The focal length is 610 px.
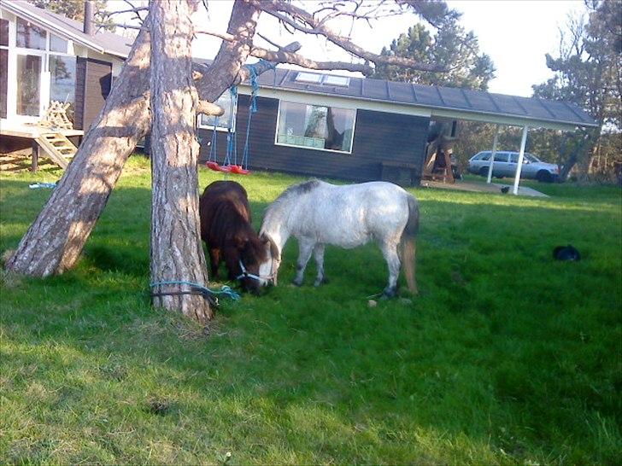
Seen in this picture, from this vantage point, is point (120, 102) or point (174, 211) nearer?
point (174, 211)

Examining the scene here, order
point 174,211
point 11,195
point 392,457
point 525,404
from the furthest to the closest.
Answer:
point 11,195 → point 174,211 → point 525,404 → point 392,457

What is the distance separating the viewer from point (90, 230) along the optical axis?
23.9ft

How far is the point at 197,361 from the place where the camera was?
194 inches

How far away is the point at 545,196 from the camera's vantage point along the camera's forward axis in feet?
60.7

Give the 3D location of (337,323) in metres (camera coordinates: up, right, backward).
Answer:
(-0.88, 0.26, -5.99)

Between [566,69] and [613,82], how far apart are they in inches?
123

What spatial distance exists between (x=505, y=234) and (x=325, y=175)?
10.0 m

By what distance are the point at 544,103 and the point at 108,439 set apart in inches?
813

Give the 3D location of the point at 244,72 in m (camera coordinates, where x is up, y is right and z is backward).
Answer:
(2.09, -0.86, -7.96)

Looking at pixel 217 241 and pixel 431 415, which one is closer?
pixel 431 415

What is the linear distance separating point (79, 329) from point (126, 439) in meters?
2.04

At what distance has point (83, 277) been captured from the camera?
7012 millimetres

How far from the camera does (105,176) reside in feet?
23.6

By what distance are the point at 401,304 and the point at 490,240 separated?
349 centimetres

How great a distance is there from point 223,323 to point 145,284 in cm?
122

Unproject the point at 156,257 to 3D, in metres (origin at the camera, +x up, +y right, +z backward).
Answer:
(-0.24, -1.50, -5.93)

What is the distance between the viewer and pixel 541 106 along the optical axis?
20625 mm

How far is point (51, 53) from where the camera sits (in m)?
17.4

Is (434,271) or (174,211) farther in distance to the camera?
(434,271)

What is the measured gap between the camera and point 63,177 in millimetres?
7105

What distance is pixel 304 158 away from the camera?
1956 centimetres

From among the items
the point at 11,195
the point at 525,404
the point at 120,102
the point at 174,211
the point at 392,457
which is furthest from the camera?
the point at 11,195
